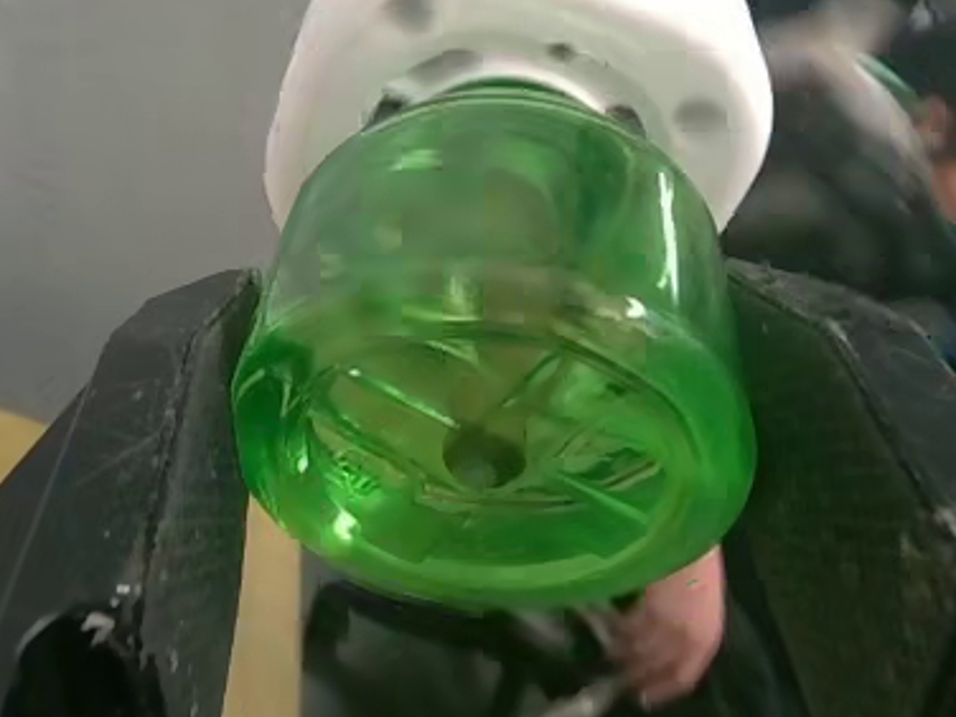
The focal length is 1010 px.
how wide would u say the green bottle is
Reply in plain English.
0.041 meters
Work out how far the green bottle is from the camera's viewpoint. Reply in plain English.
It's 0.081 meters away.
